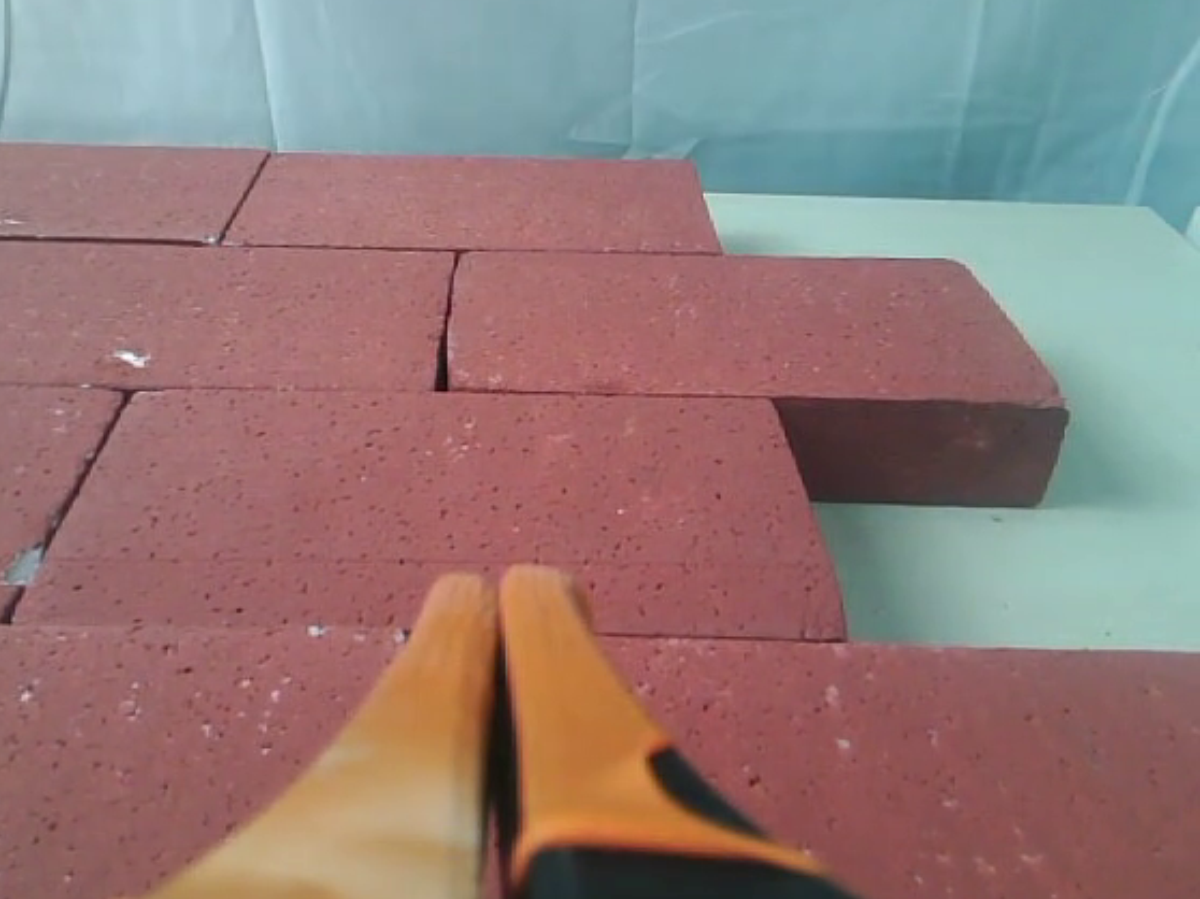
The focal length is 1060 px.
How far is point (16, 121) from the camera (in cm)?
70.6
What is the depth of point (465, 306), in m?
0.452
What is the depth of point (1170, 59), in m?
0.628
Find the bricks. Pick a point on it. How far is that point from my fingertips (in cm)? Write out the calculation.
Where the fingertips would meet: pixel (504, 650), depth ≈ 12.0 cm
Bricks: pixel (446, 489), depth ≈ 34.9 cm
Forward = object depth - fingertip depth = 34.9 - 12.0 = 22.9 cm
Right of the fingertips ≈ -2.0 cm
Down from the fingertips ≈ 0.8 cm
Total distance = sqrt(forward^2 + right^2 + down^2) = sqrt(22.9^2 + (-2.0)^2 + 0.8^2) = 23.0 cm
